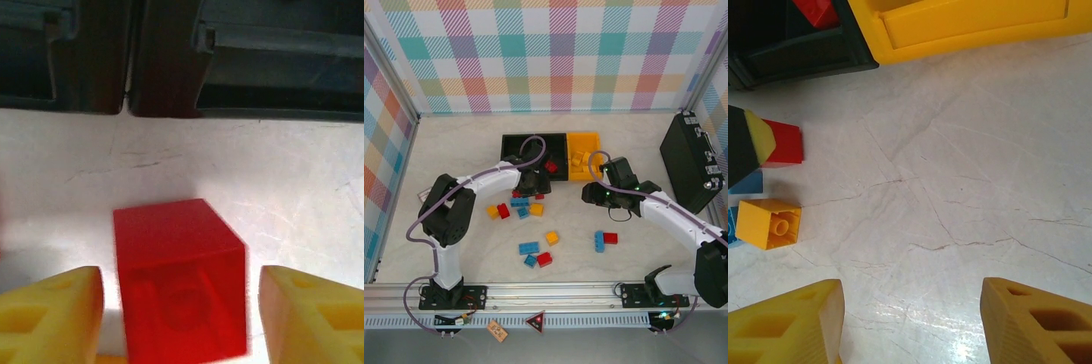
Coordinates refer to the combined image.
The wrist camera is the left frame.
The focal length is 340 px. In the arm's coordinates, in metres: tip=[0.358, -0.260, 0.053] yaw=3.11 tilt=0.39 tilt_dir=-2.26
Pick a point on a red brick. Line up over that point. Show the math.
Red brick: at (176, 259)
Spot straight below the gripper: (180, 285)
Offset right in the picture ≈ -0.004 m
Offset up in the picture ≈ 0.014 m
Picture right, in the arm's axes = (cos(yaw), sin(yaw)) = (cos(3.11), sin(3.11)) = (-1.000, 0.032)
Picture up, in the arm's axes = (-sin(yaw), cos(yaw)) = (-0.032, -1.000)
Move = offset right × picture right + offset up × picture up = -0.004 × (-1.000, 0.032) + 0.014 × (-0.032, -1.000) = (0.004, -0.014) m
New position = tip + move = (0.358, -0.260) + (0.004, -0.014) = (0.362, -0.274) m
Distance to move = √(0.004² + (-0.014)²) = 0.015 m
Lined up before the move (within 0.02 m)? 0.015 < 0.02, so yes
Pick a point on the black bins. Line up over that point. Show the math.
Black bins: at (165, 49)
Spot straight below the gripper: (180, 285)
Offset right in the picture ≈ -0.008 m
Offset up in the picture ≈ 0.058 m
Picture right, in the arm's axes = (cos(yaw), sin(yaw)) = (cos(3.11), sin(3.11)) = (-1.000, 0.032)
Picture up, in the arm's axes = (-sin(yaw), cos(yaw)) = (-0.032, -1.000)
Move = offset right × picture right + offset up × picture up = -0.008 × (-1.000, 0.032) + 0.058 × (-0.032, -1.000) = (0.006, -0.058) m
New position = tip + move = (0.358, -0.260) + (0.006, -0.058) = (0.364, -0.318) m
Distance to move = √(0.006² + (-0.058)²) = 0.058 m
Lined up before the move (within 0.02 m)? 0.058 ≥ 0.02, so no
